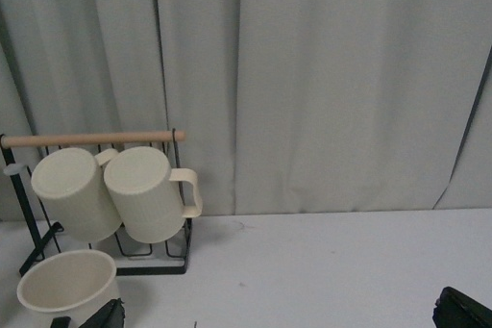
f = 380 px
If the camera had to face away from the cup, which way would it rotate, right or left?
Answer:
right
Which way, left or right, should you tell someone standing behind the camera and facing the same way to turn so the cup is straight ahead?
Answer:
left
